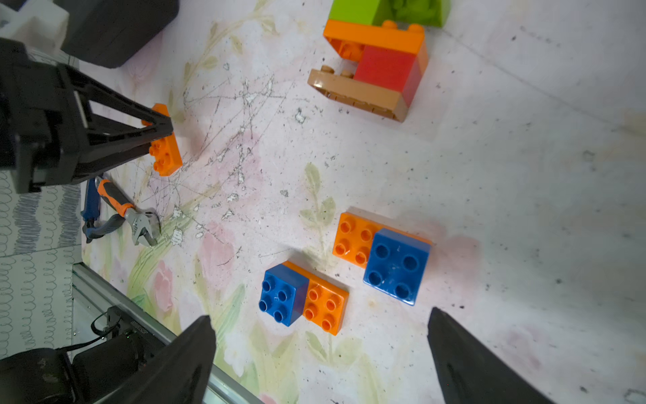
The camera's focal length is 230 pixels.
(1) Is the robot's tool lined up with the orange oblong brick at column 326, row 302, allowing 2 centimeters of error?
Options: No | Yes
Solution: No
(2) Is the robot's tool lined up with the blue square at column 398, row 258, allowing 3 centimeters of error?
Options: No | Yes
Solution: No
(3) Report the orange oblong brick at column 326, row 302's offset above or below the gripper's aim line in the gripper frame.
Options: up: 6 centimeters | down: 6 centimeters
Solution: down: 6 centimeters
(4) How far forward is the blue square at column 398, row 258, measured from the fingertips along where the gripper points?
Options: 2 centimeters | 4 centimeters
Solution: 4 centimeters
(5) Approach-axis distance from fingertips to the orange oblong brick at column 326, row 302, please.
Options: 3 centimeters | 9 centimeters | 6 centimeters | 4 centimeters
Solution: 6 centimeters
